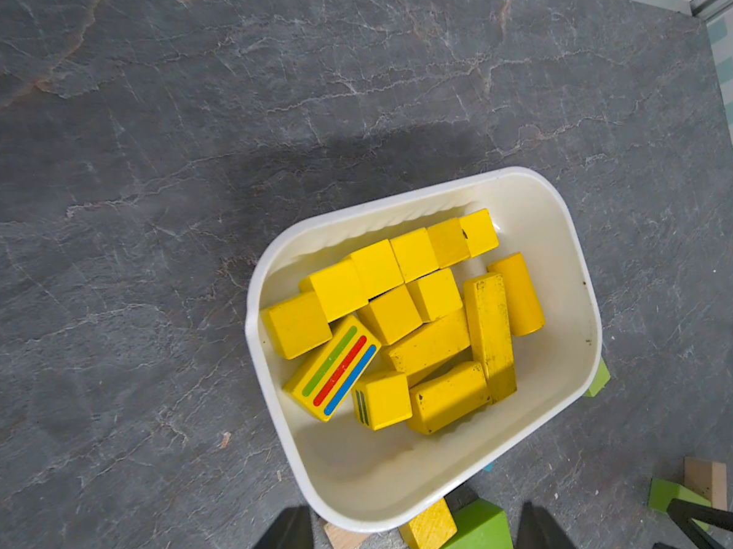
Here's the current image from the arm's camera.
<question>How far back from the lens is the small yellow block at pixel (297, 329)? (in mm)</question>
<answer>Approximately 240 millimeters.</answer>
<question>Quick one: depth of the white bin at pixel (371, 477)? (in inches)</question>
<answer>Approximately 10.5 inches.</answer>
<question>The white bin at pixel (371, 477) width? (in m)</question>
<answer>Approximately 0.162 meters.</answer>
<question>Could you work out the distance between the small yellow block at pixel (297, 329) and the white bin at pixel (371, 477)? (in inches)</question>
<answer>Approximately 4.1 inches.</answer>
